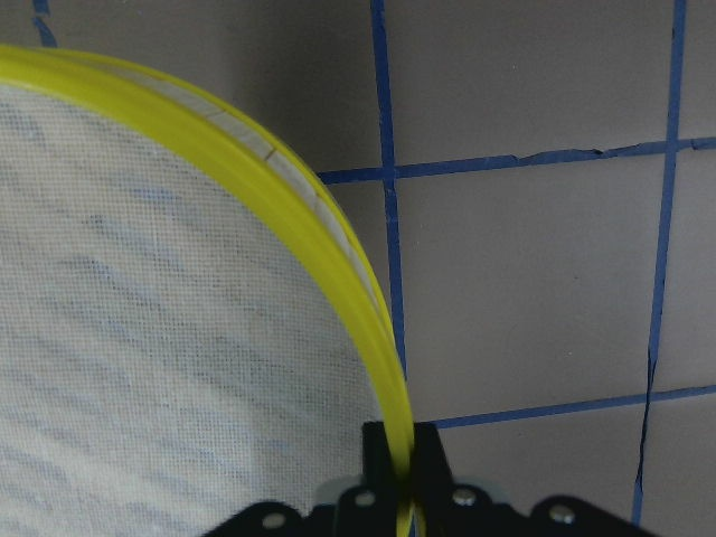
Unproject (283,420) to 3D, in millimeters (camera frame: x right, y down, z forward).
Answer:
(-25, 49, 168)

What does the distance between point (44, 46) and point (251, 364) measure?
1.116ft

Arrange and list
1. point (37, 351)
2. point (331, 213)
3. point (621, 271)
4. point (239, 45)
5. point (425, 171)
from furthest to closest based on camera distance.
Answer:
point (621, 271) → point (425, 171) → point (239, 45) → point (37, 351) → point (331, 213)

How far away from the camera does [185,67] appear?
1.255 feet

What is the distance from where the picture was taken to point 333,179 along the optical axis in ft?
1.362

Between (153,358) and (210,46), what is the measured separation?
0.959ft

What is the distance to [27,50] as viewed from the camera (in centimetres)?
10.9

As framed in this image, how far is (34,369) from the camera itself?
0.164m

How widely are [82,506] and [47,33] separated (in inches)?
13.38

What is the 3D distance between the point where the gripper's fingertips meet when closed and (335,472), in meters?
0.025

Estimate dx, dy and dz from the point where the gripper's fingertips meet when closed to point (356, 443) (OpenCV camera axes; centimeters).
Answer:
(-1.3, -0.1, 0.7)

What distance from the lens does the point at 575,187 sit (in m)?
0.434

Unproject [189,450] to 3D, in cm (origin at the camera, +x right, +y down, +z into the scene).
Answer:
(-5.6, 6.0, 17.1)

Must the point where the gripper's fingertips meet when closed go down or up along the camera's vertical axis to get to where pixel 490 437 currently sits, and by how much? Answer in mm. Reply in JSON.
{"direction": "down", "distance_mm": 105}

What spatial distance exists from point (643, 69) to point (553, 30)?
0.082 m

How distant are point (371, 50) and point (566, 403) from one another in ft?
1.189

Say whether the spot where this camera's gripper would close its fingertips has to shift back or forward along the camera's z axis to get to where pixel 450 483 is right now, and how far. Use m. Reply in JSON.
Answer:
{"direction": "back", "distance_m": 0.040}

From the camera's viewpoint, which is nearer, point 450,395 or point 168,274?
point 168,274

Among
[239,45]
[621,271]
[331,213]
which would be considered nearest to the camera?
[331,213]

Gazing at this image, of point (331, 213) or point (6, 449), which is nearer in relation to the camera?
point (331, 213)

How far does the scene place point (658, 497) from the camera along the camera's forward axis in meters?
0.538

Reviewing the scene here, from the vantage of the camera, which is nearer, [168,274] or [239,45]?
[168,274]

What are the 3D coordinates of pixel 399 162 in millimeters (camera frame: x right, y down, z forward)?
(32, -85, 416)

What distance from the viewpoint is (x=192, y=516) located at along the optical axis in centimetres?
17.6

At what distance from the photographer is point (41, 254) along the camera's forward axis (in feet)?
0.496

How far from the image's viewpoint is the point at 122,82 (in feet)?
0.370

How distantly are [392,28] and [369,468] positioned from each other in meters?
0.345
